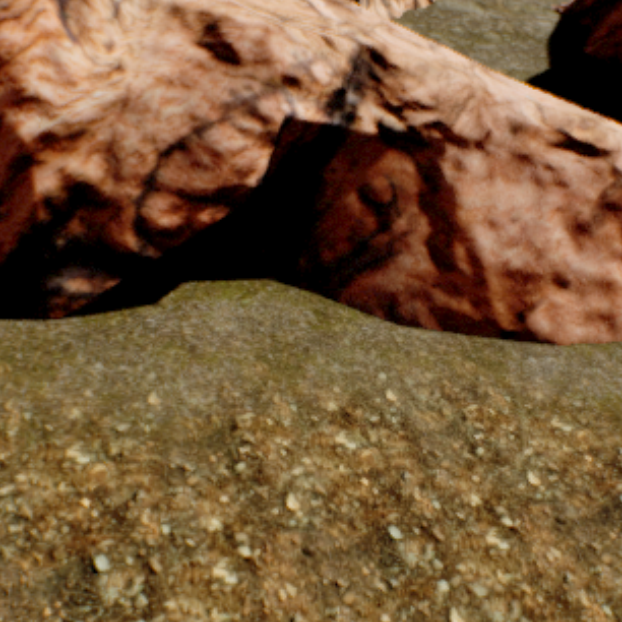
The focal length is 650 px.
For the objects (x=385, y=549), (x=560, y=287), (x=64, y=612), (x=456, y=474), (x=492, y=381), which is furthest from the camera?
(x=560, y=287)

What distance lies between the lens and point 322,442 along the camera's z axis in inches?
315

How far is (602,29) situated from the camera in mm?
19666

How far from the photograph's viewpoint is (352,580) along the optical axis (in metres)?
6.67

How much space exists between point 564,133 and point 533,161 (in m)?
0.86

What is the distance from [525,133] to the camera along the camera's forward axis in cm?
1048

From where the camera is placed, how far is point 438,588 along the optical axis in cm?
666

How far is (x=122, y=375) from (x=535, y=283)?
242 inches

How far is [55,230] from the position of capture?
879 cm

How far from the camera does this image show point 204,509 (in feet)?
23.6

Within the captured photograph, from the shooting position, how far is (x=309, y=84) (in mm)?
9840

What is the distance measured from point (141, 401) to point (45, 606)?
249 centimetres

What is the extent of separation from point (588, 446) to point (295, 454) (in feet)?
12.7

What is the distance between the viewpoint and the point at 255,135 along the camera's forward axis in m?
9.43

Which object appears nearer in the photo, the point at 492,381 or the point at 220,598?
the point at 220,598

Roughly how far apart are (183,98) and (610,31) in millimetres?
15942

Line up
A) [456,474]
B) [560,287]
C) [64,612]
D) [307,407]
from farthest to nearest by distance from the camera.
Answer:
[560,287] > [307,407] > [456,474] > [64,612]

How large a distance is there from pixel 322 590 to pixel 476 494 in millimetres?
2225

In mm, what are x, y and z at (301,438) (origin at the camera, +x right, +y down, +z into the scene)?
(-61, 1571, 8012)

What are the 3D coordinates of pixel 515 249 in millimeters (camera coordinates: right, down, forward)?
(3277, -971, 9984)

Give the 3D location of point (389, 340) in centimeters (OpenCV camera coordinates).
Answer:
(122, 45, 959)

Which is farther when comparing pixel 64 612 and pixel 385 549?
pixel 385 549
